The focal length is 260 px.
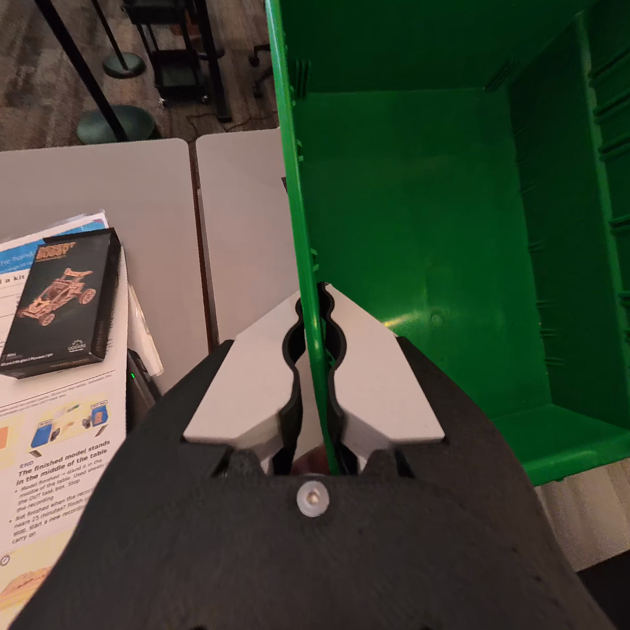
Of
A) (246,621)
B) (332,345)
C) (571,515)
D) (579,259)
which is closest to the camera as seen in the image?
(246,621)

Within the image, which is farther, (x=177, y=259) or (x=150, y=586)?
(x=177, y=259)

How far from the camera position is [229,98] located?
1.650 metres

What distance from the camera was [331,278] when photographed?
192 millimetres

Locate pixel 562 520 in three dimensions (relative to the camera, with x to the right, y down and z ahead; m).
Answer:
(0.276, 0.229, 0.295)

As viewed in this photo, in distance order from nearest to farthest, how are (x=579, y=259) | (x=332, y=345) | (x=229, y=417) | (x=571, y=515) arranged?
(x=229, y=417) < (x=332, y=345) < (x=579, y=259) < (x=571, y=515)

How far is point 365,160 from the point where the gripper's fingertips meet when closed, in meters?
0.116

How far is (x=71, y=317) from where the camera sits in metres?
0.302

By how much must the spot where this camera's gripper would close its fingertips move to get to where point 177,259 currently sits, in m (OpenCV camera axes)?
(-0.202, -0.067, 0.237)

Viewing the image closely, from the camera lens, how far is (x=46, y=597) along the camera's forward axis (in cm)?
4.1

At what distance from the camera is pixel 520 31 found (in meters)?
0.173

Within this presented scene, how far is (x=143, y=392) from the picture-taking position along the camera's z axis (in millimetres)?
293

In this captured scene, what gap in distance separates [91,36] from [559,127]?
115.06 inches

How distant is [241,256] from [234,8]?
297.2cm

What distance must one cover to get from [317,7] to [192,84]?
1.881m

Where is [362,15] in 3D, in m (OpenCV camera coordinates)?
(0.028, -0.175, 0.155)

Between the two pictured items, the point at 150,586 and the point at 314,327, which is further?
the point at 314,327

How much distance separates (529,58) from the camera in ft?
0.624

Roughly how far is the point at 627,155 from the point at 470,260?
0.315ft

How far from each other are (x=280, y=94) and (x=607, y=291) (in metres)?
0.228

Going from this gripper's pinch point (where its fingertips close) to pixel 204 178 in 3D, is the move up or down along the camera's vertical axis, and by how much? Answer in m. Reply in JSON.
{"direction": "up", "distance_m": 0.223}

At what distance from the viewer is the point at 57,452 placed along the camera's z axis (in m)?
0.254

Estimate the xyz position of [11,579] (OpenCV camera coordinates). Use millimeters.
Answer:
(-239, 209, 209)

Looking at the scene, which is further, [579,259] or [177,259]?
[177,259]

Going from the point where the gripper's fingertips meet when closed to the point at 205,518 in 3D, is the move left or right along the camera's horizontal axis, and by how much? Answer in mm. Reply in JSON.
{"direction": "left", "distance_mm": 19}

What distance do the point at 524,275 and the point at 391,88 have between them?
0.584 ft

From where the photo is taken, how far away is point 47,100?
150.0 centimetres
